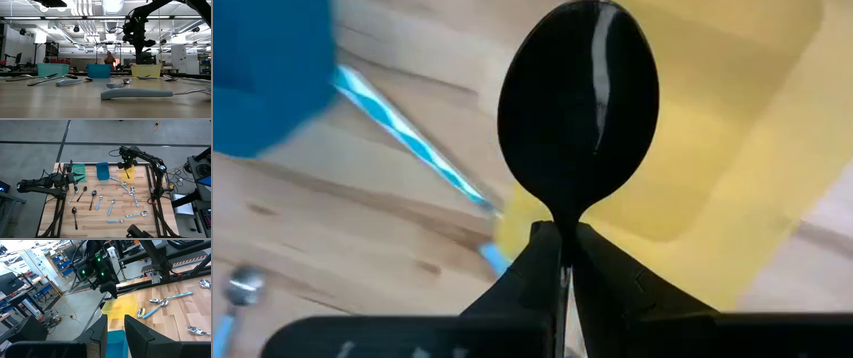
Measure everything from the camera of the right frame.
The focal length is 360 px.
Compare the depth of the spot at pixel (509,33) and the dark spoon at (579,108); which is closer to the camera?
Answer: The dark spoon at (579,108).
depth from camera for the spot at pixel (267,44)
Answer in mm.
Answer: Roughly 232 mm.
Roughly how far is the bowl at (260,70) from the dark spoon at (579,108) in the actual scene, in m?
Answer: Roughly 0.246 m.
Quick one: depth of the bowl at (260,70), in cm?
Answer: Roughly 23.9 cm.
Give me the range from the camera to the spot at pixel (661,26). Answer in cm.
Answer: Roughly 19.3 cm.
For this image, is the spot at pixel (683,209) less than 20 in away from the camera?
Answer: Yes.
